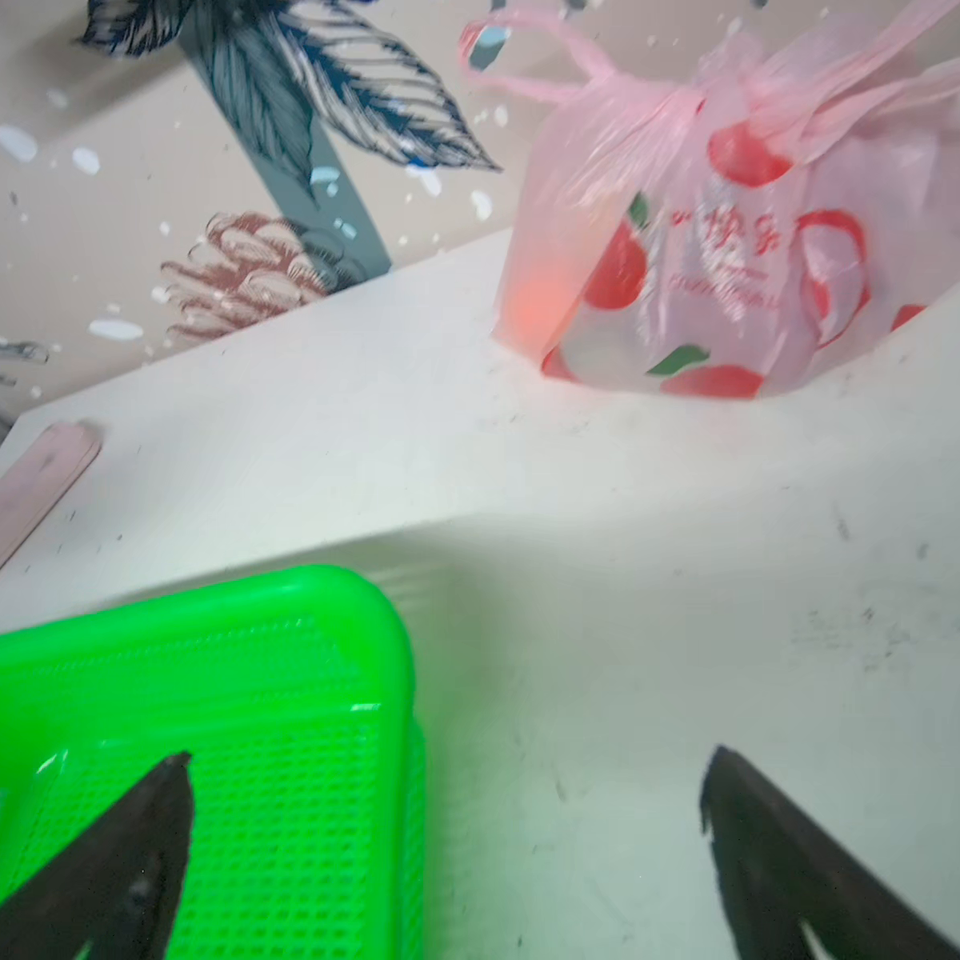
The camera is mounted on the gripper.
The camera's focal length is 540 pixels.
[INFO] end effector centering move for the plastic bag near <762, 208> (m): right by 0.15 / up by 0.08
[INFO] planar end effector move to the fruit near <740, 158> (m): right by 0.14 / up by 0.10
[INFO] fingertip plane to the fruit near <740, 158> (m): 0.23
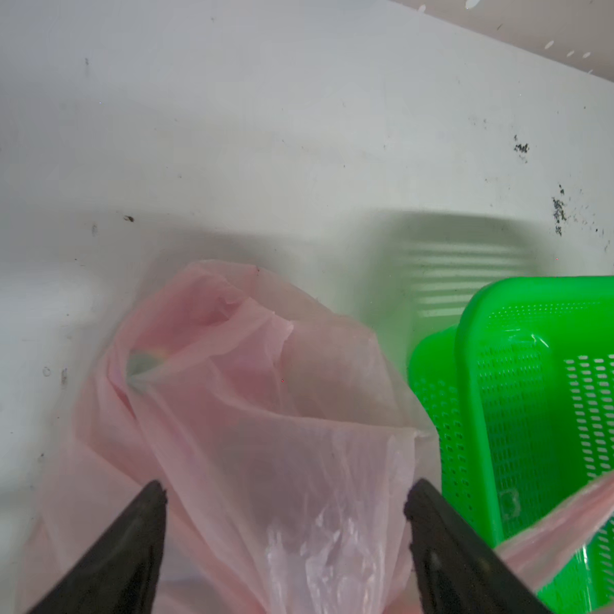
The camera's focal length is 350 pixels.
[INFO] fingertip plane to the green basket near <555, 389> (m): 0.23
